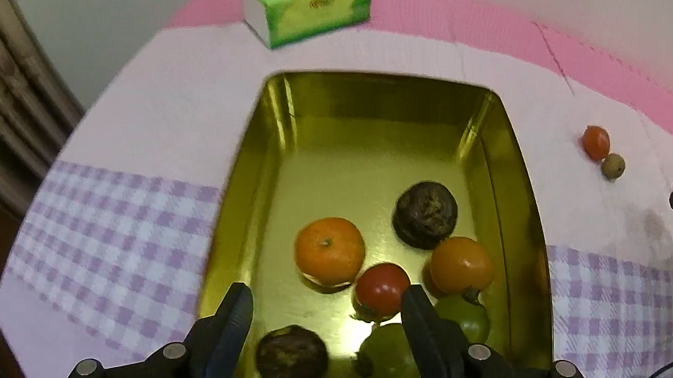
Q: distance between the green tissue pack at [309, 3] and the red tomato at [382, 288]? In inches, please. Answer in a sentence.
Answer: From the green tissue pack at [309, 3] to the red tomato at [382, 288] it is 11.3 in.
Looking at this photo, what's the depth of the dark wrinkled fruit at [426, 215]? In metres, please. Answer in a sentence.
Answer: Along the camera's viewing axis, the dark wrinkled fruit at [426, 215] is 0.181 m out.
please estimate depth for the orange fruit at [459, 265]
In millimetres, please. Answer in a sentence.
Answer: The camera sees the orange fruit at [459, 265] at a depth of 158 mm.
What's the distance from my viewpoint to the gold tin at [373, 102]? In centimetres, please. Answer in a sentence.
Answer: From the lens, the gold tin at [373, 102] is about 22.9 cm away.
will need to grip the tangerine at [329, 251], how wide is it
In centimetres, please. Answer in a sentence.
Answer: The estimated width of the tangerine at [329, 251] is 3.9 cm.
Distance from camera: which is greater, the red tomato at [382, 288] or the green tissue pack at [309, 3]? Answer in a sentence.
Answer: Of the red tomato at [382, 288] and the green tissue pack at [309, 3], the camera is farther from the green tissue pack.
